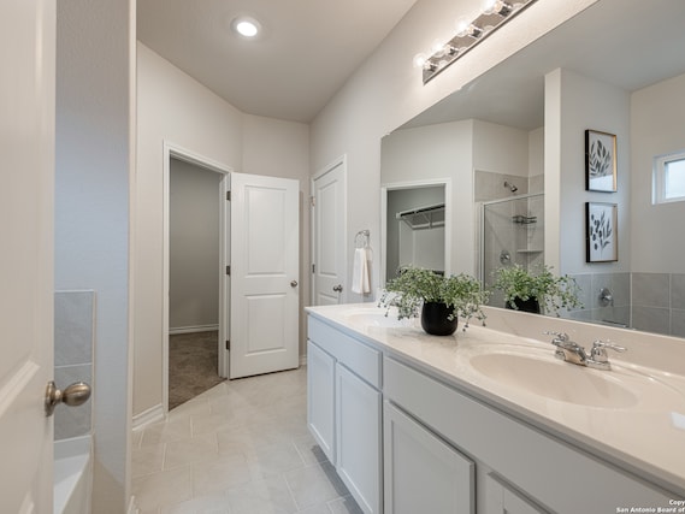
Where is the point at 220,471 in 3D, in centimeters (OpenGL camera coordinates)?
(-66, -116, -170)

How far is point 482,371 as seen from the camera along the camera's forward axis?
108 cm

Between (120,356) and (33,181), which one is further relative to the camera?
(120,356)

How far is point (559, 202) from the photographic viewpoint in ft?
3.90

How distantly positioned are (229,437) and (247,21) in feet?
8.68

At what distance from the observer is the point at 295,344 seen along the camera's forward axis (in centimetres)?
324

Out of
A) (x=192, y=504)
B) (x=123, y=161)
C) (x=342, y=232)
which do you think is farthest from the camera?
(x=342, y=232)

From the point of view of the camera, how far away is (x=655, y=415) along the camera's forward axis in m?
0.69

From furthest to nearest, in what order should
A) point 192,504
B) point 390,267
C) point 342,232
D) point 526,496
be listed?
point 342,232 → point 390,267 → point 192,504 → point 526,496

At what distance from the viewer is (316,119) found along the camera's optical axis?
10.9ft

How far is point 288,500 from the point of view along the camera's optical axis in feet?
4.99

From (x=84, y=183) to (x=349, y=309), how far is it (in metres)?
1.41

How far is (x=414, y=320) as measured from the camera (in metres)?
1.60

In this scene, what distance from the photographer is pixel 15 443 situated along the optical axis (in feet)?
1.41

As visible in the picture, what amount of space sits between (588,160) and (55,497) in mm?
1998

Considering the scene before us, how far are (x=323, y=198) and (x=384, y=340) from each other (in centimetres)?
211

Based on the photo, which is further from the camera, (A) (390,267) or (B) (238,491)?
(A) (390,267)

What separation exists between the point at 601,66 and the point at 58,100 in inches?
74.4

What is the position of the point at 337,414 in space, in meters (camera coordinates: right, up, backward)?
(-0.03, -0.77, -1.56)

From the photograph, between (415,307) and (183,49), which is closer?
(415,307)

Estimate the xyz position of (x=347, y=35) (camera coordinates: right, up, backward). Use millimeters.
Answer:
(30, 1480, -2131)

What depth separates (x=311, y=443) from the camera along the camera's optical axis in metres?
1.98

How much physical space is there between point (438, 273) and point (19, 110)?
5.26ft
